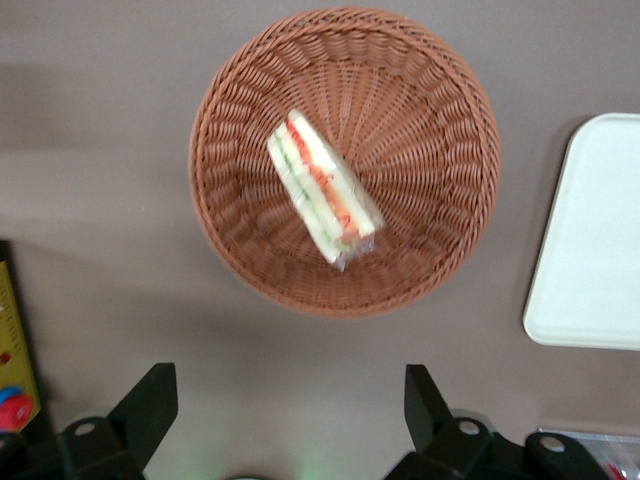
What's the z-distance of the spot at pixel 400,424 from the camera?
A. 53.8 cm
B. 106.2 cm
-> A
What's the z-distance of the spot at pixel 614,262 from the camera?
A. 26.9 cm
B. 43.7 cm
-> B
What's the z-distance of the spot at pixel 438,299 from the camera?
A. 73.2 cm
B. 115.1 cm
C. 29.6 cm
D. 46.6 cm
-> D
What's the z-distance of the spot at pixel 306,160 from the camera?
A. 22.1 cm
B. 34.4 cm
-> B
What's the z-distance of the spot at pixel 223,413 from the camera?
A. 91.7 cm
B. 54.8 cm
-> B
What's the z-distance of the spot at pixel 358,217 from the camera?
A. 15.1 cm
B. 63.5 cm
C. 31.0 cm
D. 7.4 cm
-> C
